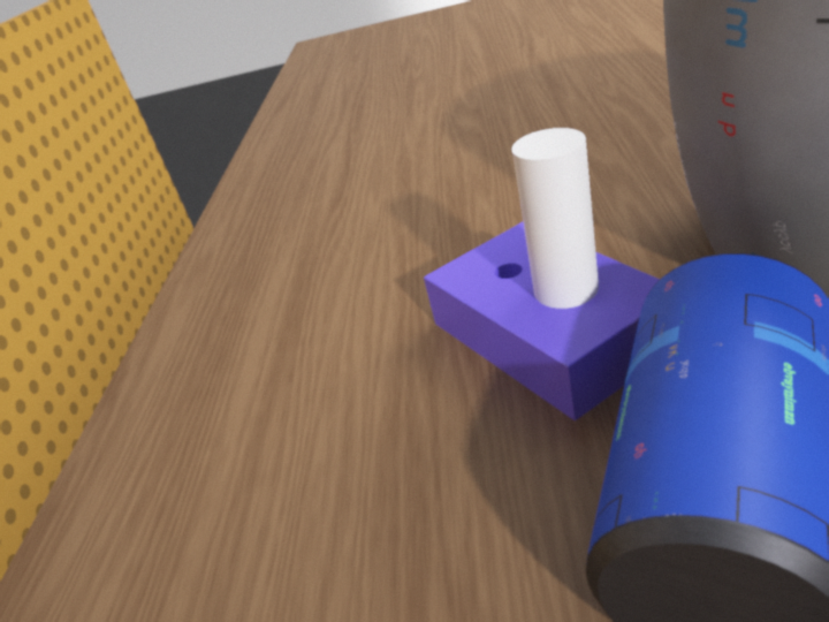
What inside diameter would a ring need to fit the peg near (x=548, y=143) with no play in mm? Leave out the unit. 28
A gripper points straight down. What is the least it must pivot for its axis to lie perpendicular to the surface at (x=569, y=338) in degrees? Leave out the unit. 0
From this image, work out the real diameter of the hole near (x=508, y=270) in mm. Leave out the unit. 13
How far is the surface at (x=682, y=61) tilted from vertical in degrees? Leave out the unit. 2
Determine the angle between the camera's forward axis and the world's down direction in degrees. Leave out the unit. 56
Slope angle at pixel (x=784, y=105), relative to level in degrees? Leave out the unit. 88
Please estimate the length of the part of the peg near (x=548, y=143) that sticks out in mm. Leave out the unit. 69
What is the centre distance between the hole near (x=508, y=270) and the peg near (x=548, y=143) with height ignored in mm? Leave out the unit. 33
